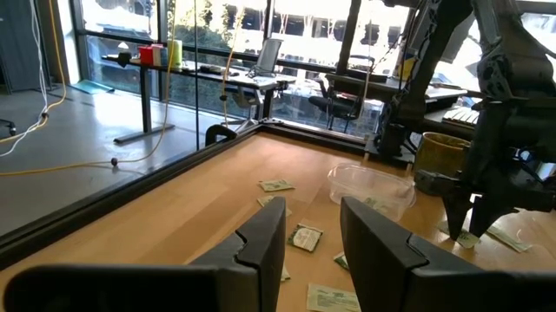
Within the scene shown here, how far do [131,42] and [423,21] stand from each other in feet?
12.847

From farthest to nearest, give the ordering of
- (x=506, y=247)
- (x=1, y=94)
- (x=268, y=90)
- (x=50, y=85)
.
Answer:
(x=50, y=85) > (x=1, y=94) > (x=268, y=90) > (x=506, y=247)

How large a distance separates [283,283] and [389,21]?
100.45 inches

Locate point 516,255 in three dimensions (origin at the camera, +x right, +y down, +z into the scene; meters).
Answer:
(0.367, 0.150, 0.432)

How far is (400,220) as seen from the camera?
484mm

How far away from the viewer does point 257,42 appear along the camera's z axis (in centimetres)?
302.6

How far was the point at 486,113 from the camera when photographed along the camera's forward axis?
1.269 ft

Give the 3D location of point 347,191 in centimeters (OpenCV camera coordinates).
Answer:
(11.6, 5.8, 48.7)

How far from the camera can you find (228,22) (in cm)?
306.3

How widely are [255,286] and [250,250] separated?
1.1cm

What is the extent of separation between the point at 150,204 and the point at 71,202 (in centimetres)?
164.3

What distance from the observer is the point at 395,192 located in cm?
51.4

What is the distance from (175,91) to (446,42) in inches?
134.31

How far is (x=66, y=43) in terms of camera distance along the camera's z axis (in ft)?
12.103

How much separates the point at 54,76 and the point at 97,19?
3.076ft

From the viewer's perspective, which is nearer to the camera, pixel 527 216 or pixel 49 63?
pixel 527 216

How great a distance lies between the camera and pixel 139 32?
350.9 centimetres

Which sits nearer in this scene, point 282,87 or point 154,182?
point 154,182

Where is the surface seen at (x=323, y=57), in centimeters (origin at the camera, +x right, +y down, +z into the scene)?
(43.1, -100.9, 279.3)

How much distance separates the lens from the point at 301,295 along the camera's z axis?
0.308 metres

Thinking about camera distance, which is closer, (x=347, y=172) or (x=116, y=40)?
(x=347, y=172)

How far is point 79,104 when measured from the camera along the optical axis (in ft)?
11.243

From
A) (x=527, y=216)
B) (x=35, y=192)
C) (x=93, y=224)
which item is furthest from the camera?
(x=35, y=192)
